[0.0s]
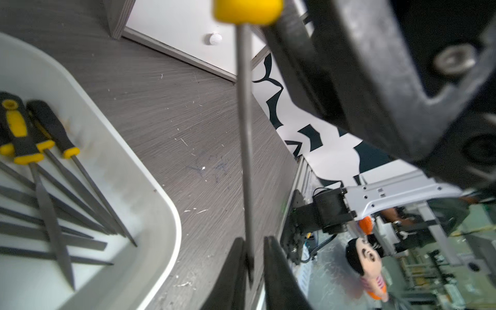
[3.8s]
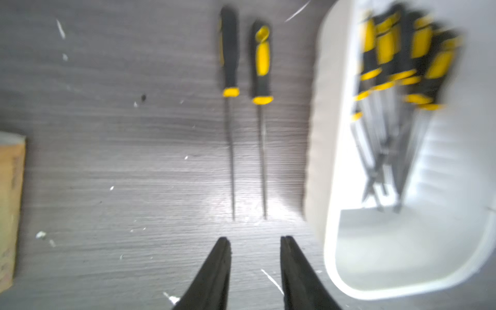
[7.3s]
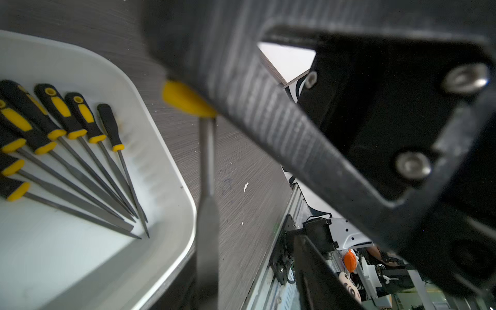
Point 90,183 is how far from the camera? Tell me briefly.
Maybe 19.8 cm.
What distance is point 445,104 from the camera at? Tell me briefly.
Point 445,104 sits about 4.2 cm away.
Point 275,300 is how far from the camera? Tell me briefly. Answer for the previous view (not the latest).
20.2 cm or so.
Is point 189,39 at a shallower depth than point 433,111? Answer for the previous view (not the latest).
yes
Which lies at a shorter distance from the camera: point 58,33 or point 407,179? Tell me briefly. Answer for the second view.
It looks like point 58,33 is nearer.
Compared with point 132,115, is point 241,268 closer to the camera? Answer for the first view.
yes
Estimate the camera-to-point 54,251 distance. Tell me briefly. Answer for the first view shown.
15.3 cm, roughly.
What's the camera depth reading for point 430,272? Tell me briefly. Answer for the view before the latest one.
Somewhere near 15.0 cm.
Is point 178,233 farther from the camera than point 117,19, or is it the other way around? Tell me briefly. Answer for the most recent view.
Point 117,19 is more distant.
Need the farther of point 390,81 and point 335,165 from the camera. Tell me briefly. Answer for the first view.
Point 335,165, by depth.
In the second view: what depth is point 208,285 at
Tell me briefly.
I'd say 6.1 cm.
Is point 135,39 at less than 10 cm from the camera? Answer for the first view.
no
